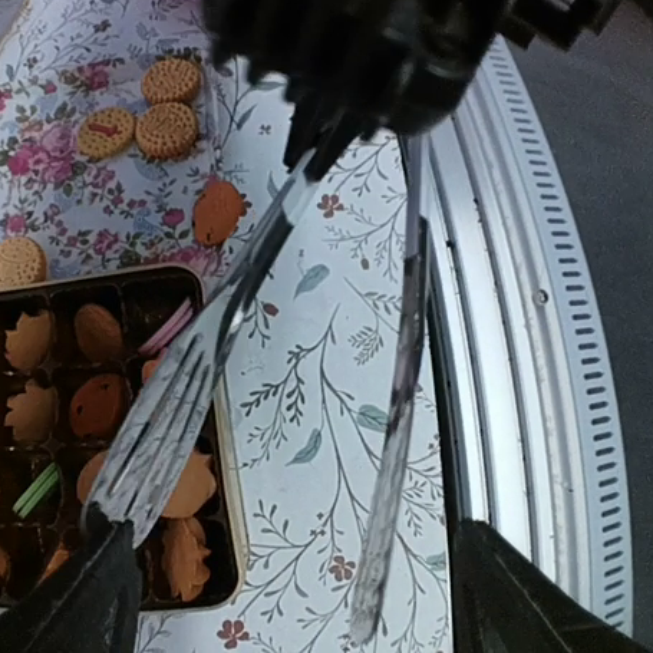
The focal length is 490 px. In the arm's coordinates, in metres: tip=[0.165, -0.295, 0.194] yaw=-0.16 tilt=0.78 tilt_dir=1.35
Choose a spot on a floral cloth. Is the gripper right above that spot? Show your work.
Floral cloth: pixel (313, 359)
Spot straight below the gripper: (279, 495)
Gap right in the image ≈ 0.020 m
Gap up in the image ≈ 0.083 m
Image right, in the arm's axes = (cos(yaw), sin(yaw)) = (cos(-0.16), sin(-0.16)) = (0.987, -0.159)
Image up, in the arm's axes = (-sin(yaw), cos(yaw)) = (0.159, 0.987)
Move = gap right · image right + gap up · image up = 0.020 · (0.987, -0.159) + 0.083 · (0.159, 0.987) = (0.033, 0.079) m
New position = tip + move = (0.165, -0.295) + (0.033, 0.079) = (0.198, -0.216) m
Length of the move = √(0.033² + 0.079²) = 0.086 m
Lined up (within 0.02 m)? 0.086 ≥ 0.02, so no
